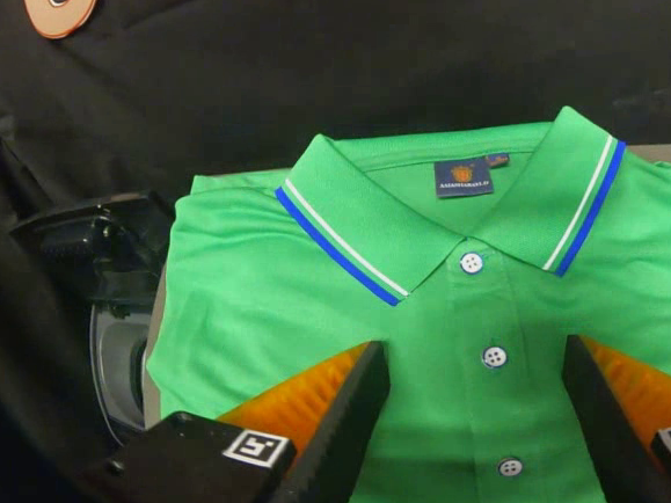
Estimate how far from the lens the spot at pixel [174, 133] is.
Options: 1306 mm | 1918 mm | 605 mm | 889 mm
605 mm
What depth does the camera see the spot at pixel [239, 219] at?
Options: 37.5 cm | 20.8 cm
20.8 cm
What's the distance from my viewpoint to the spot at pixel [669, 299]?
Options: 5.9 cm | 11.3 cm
11.3 cm
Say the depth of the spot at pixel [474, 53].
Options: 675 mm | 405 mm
405 mm
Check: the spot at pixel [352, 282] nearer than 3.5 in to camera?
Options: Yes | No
No
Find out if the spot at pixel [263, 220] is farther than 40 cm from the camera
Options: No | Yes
No
